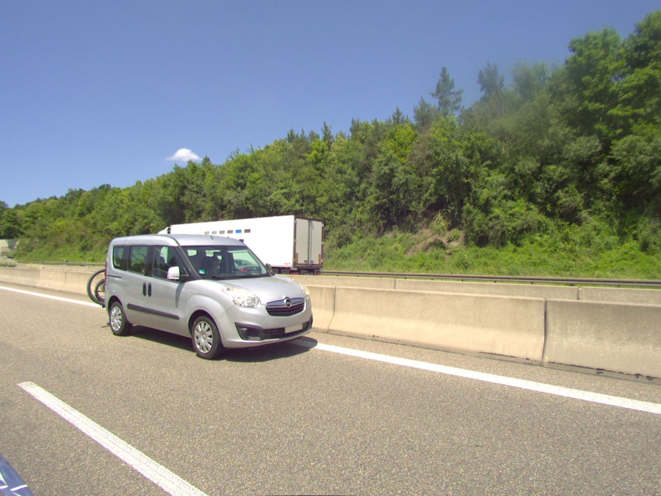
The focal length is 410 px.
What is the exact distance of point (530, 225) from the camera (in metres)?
31.7

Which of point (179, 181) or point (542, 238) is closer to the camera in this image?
point (542, 238)

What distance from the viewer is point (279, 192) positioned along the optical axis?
158ft

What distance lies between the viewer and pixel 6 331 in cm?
794

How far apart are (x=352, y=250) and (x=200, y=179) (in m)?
34.4

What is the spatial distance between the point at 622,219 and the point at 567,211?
11.9 feet

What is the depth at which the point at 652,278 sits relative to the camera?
23.4 metres

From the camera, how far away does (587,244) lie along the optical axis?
95.0ft

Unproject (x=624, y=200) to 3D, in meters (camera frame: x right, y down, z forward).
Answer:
(21.39, -3.39, 31.07)

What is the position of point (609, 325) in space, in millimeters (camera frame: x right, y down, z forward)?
(3300, 895, 5033)

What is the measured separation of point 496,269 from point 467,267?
2.44 metres

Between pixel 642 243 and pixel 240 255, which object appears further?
pixel 642 243

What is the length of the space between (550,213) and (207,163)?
62991mm

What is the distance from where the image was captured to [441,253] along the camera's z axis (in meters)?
35.0

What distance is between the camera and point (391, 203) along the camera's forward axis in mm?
42002

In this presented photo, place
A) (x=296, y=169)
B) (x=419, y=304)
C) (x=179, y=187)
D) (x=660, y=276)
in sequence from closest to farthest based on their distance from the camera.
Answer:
(x=419, y=304)
(x=660, y=276)
(x=296, y=169)
(x=179, y=187)

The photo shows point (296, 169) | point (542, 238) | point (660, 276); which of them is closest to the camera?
point (660, 276)

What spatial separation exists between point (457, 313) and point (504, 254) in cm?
2780

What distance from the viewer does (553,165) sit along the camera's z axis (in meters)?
32.1

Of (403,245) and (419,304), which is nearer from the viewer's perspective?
(419,304)

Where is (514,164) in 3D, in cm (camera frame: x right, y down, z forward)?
(1481, -658, 3400)

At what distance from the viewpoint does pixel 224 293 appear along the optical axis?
5836 mm

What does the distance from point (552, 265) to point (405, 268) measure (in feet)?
32.7
